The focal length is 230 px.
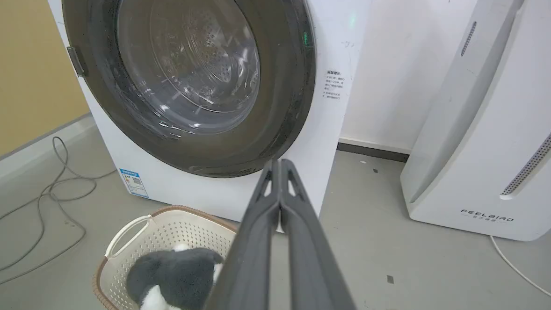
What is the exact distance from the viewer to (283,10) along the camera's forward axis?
30.8cm

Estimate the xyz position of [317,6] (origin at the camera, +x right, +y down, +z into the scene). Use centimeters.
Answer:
(6.0, -21.1, 32.1)

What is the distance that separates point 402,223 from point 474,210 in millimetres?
197

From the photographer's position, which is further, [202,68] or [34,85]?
[34,85]

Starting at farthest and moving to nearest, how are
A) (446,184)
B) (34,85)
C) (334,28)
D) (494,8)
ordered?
(34,85) → (446,184) → (494,8) → (334,28)

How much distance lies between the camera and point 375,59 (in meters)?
0.787

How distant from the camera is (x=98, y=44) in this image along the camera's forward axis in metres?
0.436

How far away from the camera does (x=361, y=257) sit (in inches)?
25.21

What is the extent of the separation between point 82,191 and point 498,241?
1381 mm

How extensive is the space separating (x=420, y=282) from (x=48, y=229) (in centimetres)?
106.3

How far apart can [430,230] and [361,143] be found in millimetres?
409

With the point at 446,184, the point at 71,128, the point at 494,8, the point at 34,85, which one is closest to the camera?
the point at 494,8

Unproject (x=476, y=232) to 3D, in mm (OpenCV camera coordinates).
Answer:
(621, 239, 689)

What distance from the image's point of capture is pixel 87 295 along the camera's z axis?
526mm

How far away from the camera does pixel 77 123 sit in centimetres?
106.6

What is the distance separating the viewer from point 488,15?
0.461 metres

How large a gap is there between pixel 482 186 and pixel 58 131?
5.152 feet

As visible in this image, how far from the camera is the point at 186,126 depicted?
0.527m

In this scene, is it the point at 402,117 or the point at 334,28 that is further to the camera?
the point at 402,117

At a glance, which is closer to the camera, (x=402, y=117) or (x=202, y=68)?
(x=202, y=68)

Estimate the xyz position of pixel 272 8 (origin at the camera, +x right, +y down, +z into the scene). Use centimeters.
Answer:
(-0.4, -20.4, 31.4)

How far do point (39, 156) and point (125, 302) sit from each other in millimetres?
898

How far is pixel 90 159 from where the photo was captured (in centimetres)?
93.7
